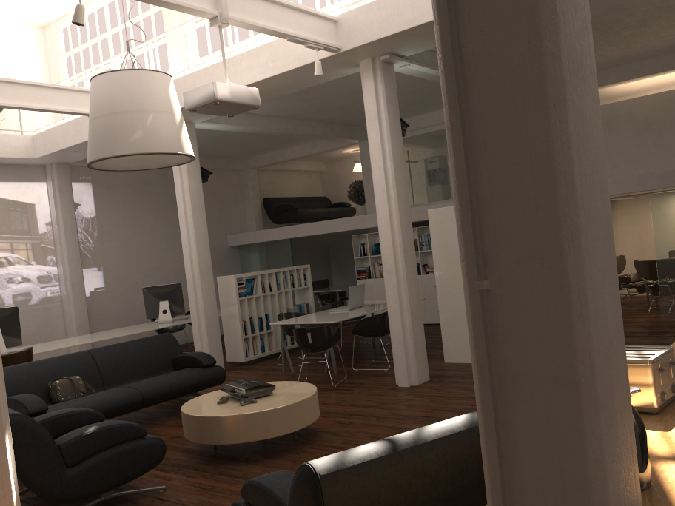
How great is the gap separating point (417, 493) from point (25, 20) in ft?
52.1

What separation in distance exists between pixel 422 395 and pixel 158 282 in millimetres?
10909

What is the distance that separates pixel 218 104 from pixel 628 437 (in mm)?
6185

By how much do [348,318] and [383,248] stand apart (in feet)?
7.19

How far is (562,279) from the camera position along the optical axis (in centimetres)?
196

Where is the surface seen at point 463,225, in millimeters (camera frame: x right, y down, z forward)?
(415, -91, 2153)

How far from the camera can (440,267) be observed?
37.3 ft

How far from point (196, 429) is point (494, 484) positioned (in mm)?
5645

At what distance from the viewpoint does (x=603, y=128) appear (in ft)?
47.7

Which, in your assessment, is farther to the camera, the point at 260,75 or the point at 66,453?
the point at 260,75

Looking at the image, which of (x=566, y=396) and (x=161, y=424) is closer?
(x=566, y=396)

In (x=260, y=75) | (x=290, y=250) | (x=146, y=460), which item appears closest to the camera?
(x=146, y=460)

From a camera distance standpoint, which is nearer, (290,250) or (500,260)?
(500,260)

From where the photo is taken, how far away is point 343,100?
14105mm

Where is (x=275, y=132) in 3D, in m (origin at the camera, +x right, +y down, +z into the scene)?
(-1.41, -2.76, 15.02)

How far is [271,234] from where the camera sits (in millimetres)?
19130

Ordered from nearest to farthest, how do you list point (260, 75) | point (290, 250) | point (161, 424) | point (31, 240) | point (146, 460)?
point (146, 460) → point (161, 424) → point (260, 75) → point (31, 240) → point (290, 250)

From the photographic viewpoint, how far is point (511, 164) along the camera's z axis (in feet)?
6.67

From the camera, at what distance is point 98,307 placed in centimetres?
1674

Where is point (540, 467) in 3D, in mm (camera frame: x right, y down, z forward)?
(642, 679, 2053)

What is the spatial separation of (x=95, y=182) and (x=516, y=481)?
653 inches

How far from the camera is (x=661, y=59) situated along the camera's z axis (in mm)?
13192

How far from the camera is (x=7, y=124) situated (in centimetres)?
1537
